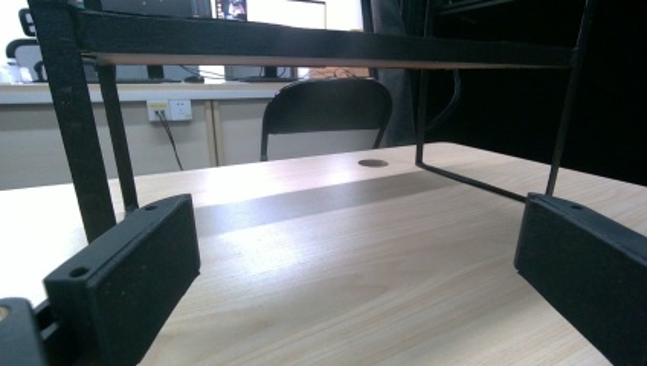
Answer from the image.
Q: From this vantage point, how far off is the black chair at (325,115)?
A: 3.5 feet
Q: What is the Euclidean distance between the spot at (20,20) and the black chair at (325,115)?
A: 6.0 feet
Q: which of the spot at (519,346) and the spot at (174,90) does the camera see from farther away
A: the spot at (174,90)
